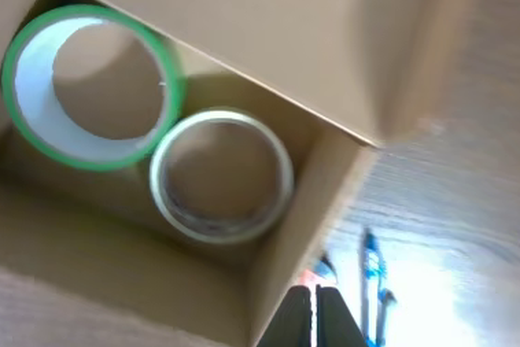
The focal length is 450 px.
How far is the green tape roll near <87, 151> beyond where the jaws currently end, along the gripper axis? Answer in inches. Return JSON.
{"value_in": 6.9}
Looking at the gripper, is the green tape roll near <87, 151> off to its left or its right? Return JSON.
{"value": "left"}
